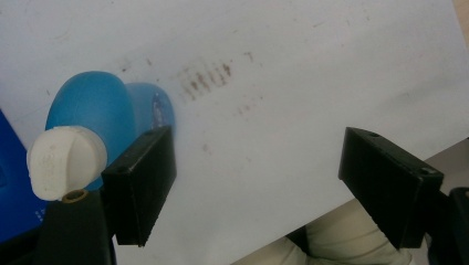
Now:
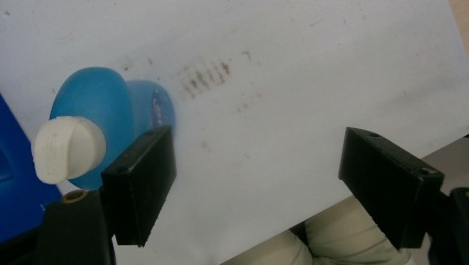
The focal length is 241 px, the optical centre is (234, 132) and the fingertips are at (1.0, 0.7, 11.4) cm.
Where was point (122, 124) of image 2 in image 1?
[122, 131]
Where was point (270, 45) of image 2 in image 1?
[272, 46]
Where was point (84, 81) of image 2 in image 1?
[83, 87]
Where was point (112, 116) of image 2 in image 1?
[112, 123]
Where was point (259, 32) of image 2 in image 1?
[261, 33]
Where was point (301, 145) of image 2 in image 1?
[302, 147]
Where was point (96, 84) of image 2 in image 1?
[95, 90]
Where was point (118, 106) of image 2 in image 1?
[119, 113]
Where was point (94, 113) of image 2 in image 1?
[94, 121]
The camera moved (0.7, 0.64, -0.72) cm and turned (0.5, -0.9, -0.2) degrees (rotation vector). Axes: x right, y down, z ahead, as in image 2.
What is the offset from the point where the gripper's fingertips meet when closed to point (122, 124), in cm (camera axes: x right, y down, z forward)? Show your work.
Match in image 1: (122, 131)
Lens distortion: small
Corrected for the turn = (122, 131) rotated by (-0.5, 0.9, 0.2) degrees = (127, 133)
Parallax in y = 133 − 124 = 9 px, too small to triangulate
Depth by eye ≈ 15.3 cm
Right of the camera = (x − centre x) × depth ÷ focal length = (122 − 234) × 15.3 ÷ 241 = -7.1 cm
Down from the camera = (y − centre y) × depth ÷ focal length = (124 − 132) × 15.3 ÷ 241 = -0.5 cm
From the fingertips = (right, down, depth) − fingertips = (-7.1, -0.5, 15.3) − (1.0, 0.7, 11.4) = (-8.1, -1.2, 3.9) cm
Between the fingers? no
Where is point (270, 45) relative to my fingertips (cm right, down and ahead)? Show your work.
Match in image 1: (272, 46)
Lens distortion: small
Corrected for the turn = (272, 46) rotated by (-0.5, 0.9, 0.2) degrees = (276, 48)
Parallax in x = 276 − 270 = 6 px, too small to triangulate
Depth by eye ≈ 30.9 cm
Right of the camera = (x − centre x) × depth ÷ focal length = (270 − 234) × 30.9 ÷ 241 = 4.6 cm
Down from the camera = (y − centre y) × depth ÷ focal length = (45 − 132) × 30.9 ÷ 241 = -11.2 cm
From the fingertips = (right, down, depth) − fingertips = (4.6, -11.2, 30.9) − (1.0, 0.7, 11.4) = (3.6, -11.9, 19.5) cm
Between the fingers? no
